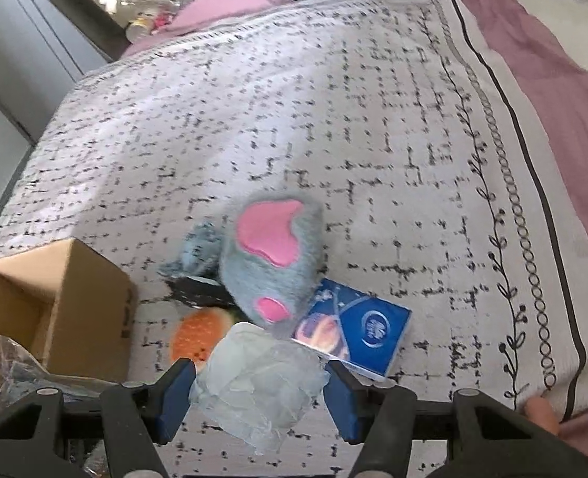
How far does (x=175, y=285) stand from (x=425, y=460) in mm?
221

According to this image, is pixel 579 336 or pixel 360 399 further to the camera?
pixel 579 336

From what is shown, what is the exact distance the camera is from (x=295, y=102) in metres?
0.440

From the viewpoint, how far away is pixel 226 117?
0.469m

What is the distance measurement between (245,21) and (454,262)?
0.562 meters

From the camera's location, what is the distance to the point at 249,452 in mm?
246

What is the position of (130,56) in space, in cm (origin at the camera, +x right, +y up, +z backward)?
(-32.0, 37.8, -68.8)

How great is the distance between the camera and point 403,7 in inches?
20.75

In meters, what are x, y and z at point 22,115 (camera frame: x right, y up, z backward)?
(-1.199, 0.591, -1.402)

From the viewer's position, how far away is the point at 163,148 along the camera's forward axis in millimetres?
481

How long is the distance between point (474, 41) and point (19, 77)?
161.9cm

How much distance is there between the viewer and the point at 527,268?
0.276m

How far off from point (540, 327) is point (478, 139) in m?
0.194

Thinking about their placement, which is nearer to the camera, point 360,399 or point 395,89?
point 360,399

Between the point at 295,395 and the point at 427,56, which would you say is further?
the point at 427,56

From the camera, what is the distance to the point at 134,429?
6.7 cm

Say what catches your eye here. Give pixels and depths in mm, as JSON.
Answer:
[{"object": "grey plush", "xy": [269, 262], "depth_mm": 258}, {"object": "pale crumpled wad", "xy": [261, 389], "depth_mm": 119}]

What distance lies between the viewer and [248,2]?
2.294 ft
